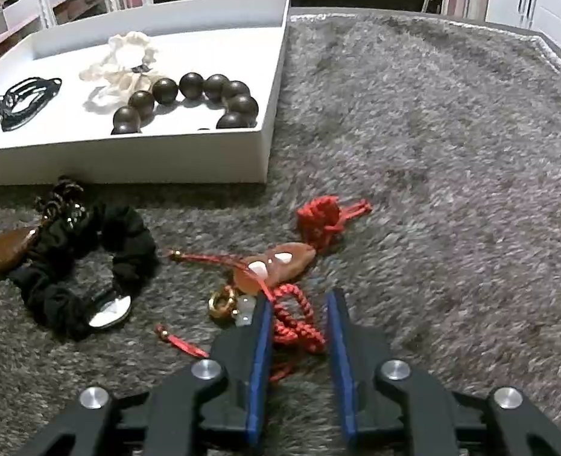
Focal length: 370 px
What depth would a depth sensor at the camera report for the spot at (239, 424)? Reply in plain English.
Looks like 2.7 inches.
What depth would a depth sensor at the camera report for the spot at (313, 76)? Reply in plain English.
Looks like 10.1 inches.
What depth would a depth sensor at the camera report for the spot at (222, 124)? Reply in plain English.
Looks like 7.7 inches.
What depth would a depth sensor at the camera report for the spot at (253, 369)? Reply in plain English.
Looks like 3.3 inches.
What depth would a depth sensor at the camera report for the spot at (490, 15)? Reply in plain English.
Looks like 44.9 inches.
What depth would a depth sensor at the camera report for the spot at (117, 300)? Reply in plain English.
Looks like 5.6 inches.
